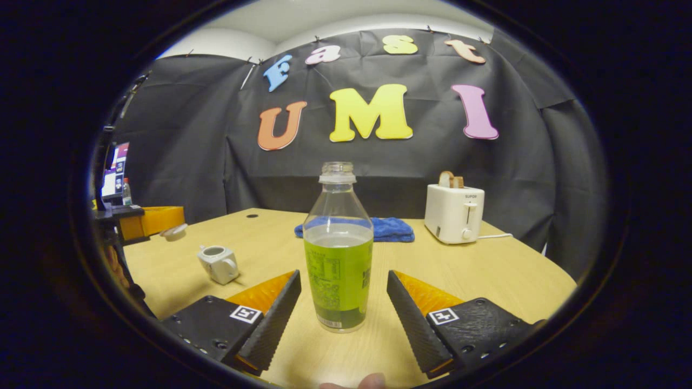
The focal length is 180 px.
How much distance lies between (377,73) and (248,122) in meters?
0.845

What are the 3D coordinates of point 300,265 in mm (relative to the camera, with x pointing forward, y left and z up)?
(322, 94, -152)

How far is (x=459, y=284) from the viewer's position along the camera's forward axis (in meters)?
0.216

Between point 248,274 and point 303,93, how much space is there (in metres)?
0.964

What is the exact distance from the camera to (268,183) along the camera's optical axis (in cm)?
84.1

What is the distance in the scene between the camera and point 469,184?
536 mm

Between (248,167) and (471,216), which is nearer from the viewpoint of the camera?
(471,216)

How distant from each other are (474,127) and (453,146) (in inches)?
5.43

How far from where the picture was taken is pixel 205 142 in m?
0.784

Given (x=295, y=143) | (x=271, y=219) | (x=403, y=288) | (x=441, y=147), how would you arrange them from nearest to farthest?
1. (x=403, y=288)
2. (x=441, y=147)
3. (x=271, y=219)
4. (x=295, y=143)

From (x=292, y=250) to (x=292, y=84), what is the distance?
102.4cm

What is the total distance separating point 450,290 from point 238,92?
172.0 centimetres

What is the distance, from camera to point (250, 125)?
35.08 inches

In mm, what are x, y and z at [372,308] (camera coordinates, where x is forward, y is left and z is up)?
(192, -35, -171)

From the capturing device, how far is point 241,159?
91.3 centimetres

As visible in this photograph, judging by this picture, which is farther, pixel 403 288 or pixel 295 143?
pixel 295 143

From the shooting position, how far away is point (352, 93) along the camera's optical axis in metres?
0.670

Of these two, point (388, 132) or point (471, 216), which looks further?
point (388, 132)

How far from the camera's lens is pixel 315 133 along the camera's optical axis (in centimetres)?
74.2

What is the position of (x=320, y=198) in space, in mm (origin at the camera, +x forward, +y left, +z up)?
(143, 22, 1)

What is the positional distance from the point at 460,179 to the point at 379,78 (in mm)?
644

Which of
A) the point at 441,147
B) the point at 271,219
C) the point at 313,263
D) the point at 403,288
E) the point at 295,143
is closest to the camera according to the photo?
the point at 403,288

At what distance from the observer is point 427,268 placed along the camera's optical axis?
0.290 meters
